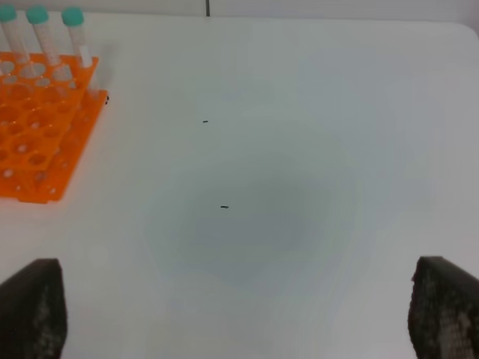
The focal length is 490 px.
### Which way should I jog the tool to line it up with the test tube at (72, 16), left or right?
Going by the photo, left.

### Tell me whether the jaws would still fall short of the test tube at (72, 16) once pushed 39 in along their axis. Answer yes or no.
no

